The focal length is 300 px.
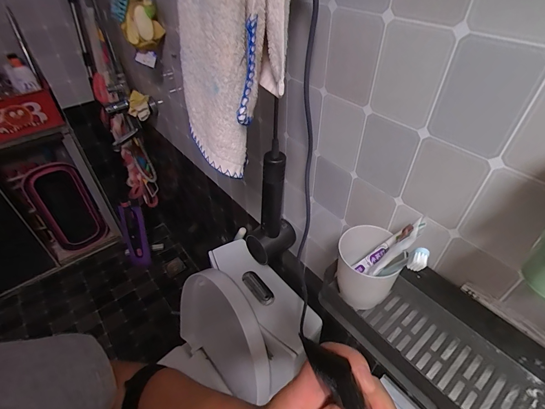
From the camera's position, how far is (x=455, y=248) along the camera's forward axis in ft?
1.191

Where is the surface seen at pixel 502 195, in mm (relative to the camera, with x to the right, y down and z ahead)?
(226, -9, 296)

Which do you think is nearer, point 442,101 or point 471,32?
point 471,32

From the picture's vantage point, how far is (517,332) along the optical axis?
0.352 m

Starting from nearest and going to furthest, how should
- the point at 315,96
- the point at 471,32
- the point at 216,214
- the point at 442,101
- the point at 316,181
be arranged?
the point at 471,32 < the point at 442,101 < the point at 315,96 < the point at 316,181 < the point at 216,214

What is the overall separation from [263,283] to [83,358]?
514mm

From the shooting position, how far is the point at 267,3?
0.236 metres

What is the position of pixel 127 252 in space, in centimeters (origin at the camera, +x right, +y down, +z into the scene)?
(-92.0, 30.6, 190.3)

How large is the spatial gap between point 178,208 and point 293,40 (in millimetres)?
1641

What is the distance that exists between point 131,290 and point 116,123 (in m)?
0.938

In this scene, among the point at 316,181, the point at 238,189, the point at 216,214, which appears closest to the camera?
the point at 316,181

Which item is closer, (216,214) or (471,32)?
(471,32)

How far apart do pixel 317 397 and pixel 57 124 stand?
1.581 m

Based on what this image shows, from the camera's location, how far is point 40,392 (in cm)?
25.6

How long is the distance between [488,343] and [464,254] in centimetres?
12.6

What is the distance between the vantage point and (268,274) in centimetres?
80.4

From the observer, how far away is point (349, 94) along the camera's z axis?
15.53 inches

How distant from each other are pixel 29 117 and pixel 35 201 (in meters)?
0.572

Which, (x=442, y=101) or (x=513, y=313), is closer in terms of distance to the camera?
(x=442, y=101)

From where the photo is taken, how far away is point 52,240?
5.790ft

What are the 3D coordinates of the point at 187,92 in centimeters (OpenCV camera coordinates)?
(-8.5, -11.3, 30.4)

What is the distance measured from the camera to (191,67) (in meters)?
0.286

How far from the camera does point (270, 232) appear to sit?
61.6 centimetres
